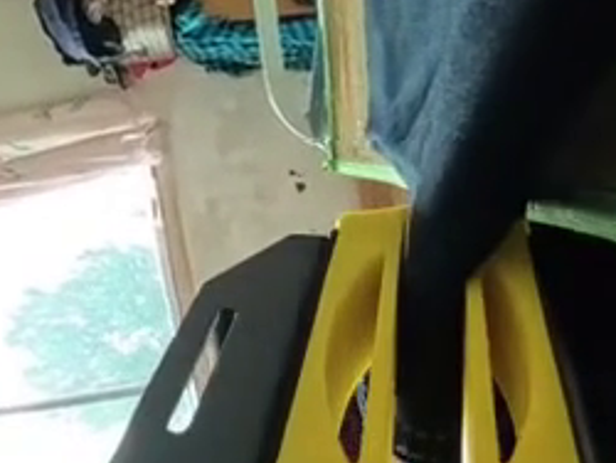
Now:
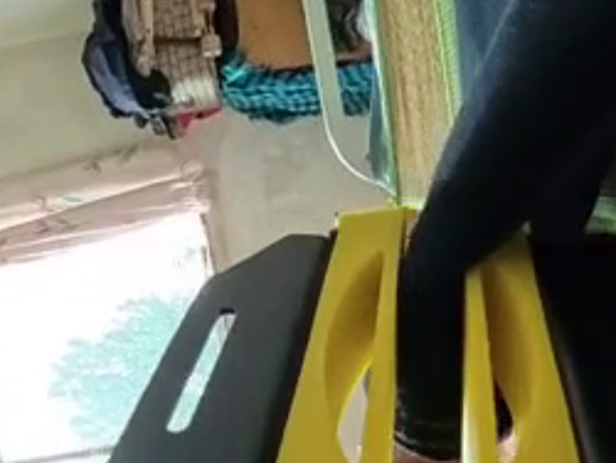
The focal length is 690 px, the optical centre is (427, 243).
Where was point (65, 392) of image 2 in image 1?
[20, 342]
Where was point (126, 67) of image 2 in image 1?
[77, 14]
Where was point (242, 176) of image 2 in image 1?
[196, 129]
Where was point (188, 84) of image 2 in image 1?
[140, 33]
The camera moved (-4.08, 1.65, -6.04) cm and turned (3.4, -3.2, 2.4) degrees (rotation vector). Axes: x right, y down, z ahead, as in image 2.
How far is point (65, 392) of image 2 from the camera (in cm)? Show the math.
Match in image 1: (20, 342)
Lens distortion: too large to triangulate
Depth by eye ≈ 381.4 cm
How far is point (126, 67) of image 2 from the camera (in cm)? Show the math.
Match in image 1: (77, 14)
Lens distortion: too large to triangulate
Depth by eye ≈ 251.3 cm
